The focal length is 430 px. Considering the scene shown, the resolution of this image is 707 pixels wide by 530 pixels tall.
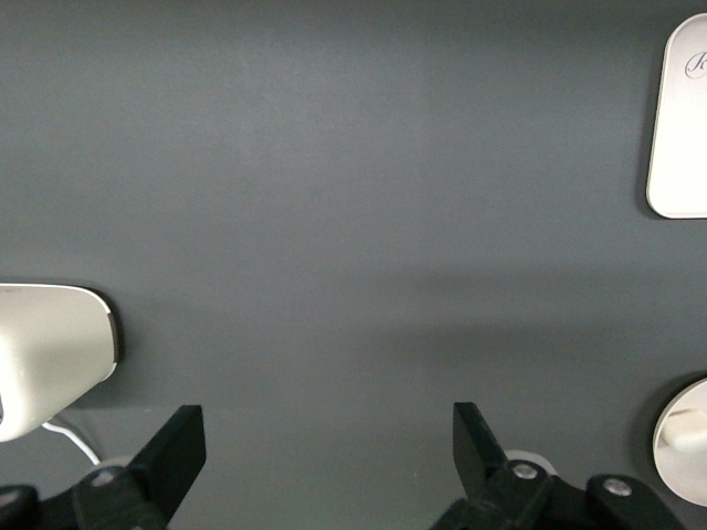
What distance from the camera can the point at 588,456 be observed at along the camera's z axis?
0.593 m

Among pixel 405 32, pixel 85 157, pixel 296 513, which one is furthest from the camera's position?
pixel 296 513

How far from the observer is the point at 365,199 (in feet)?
1.727

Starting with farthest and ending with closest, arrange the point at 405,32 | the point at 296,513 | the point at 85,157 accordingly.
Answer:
the point at 296,513, the point at 85,157, the point at 405,32

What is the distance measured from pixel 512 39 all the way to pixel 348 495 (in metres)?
0.635

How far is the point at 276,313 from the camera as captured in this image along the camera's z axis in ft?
1.849

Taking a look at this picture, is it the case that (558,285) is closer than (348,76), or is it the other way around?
(348,76)

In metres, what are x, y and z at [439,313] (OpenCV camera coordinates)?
(0.106, 0.056, 0.554)

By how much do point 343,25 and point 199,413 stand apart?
47.0 cm

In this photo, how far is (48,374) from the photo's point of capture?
0.449m

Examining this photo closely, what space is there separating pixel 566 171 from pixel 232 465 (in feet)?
1.966

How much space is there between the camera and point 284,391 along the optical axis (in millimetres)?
588

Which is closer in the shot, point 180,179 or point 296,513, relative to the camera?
point 180,179

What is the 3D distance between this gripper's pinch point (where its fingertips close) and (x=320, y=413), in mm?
452

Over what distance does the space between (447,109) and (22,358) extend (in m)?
0.524

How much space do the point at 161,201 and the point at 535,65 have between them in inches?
18.72

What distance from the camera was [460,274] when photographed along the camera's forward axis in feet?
1.778

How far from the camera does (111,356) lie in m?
0.565

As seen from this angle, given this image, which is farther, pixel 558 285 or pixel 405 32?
pixel 558 285

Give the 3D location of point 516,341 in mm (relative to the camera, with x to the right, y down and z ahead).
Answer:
(209, 94, 559)

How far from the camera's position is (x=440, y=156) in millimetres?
511

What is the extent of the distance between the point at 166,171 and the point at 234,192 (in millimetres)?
89

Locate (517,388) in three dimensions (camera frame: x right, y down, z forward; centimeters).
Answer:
(21.6, 15.9, 57.3)

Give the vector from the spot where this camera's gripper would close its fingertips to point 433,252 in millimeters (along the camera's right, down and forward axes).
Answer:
(106, -84, 373)

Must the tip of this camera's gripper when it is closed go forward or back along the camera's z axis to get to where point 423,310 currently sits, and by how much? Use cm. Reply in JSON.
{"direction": "forward", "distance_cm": 39.0}

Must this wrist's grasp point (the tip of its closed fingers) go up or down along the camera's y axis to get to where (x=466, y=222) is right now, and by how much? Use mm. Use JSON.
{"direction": "up", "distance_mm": 120}

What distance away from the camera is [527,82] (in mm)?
489
